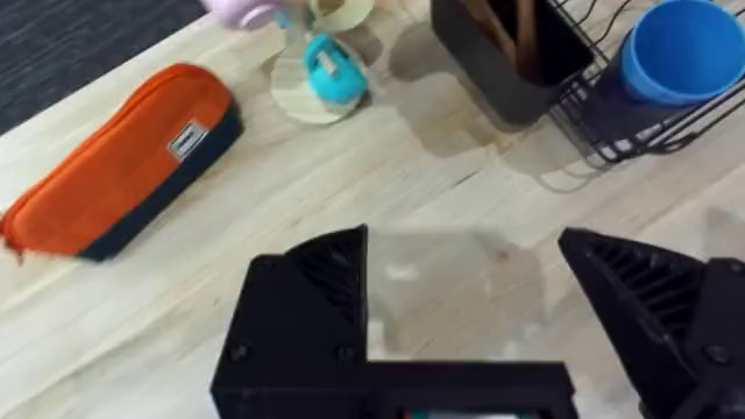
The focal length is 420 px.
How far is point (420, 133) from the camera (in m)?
0.442
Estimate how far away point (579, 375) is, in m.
0.388
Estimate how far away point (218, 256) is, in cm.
42.9
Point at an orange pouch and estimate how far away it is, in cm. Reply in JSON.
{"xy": [118, 163], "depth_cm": 36.7}
